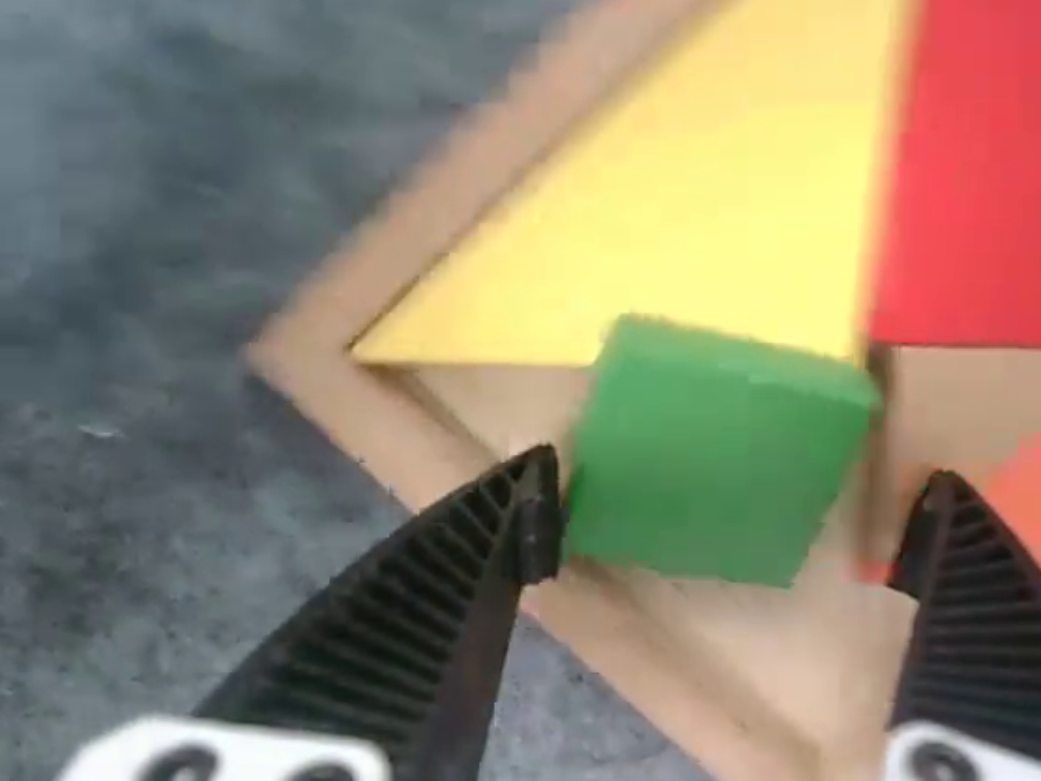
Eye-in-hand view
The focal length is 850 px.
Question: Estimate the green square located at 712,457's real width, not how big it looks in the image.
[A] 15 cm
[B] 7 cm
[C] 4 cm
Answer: C

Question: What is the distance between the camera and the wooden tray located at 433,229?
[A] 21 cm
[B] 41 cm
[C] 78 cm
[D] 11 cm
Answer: D

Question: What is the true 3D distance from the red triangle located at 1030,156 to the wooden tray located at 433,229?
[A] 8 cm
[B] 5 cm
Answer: A

